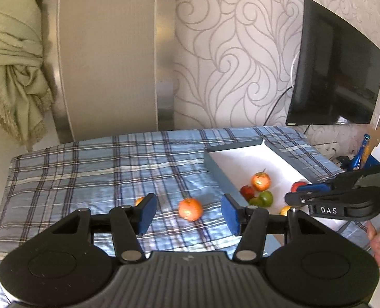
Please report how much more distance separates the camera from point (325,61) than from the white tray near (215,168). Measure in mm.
206 millimetres
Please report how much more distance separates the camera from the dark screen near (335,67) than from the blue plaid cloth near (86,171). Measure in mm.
218 millimetres
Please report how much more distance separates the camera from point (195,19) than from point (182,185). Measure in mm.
121 millimetres
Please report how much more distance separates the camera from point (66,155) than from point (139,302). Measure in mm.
369 millimetres
